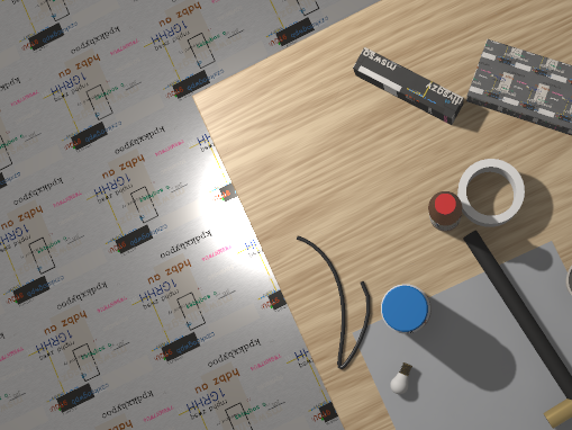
The depth of the box near column 532, row 88 is 1.3 metres.
The depth at the spot at column 382, row 79 is 1.3 metres.
Of the spot at column 524, row 108 and the spot at column 94, row 333, the more remote from the camera is the spot at column 94, row 333.
The spot at column 133, row 270 lies at a distance from the spot at column 311, row 247 of about 1.1 metres.
Relative to the spot at column 311, row 247, the spot at column 133, row 270 is further back by 1.0 metres.
Between the box near column 532, row 88 and the spot at column 382, row 79, the distance is 0.2 metres.
The vector from the spot at column 359, row 66 to the spot at column 362, row 284 has a length of 0.3 metres.
